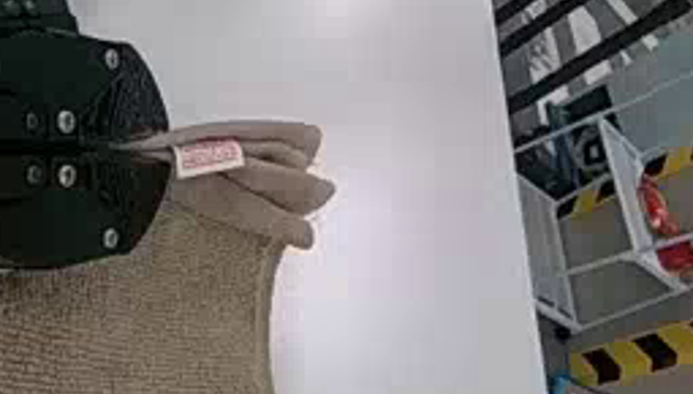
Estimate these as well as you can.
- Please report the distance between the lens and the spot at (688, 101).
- 2.13 m
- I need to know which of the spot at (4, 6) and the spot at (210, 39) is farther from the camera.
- the spot at (210, 39)
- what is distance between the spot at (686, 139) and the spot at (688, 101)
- 0.16 m
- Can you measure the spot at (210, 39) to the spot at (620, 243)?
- 2.06 m
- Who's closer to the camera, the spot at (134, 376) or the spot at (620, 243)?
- the spot at (134, 376)
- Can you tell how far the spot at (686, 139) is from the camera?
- 2.09 m
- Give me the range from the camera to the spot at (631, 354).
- 1.95 m
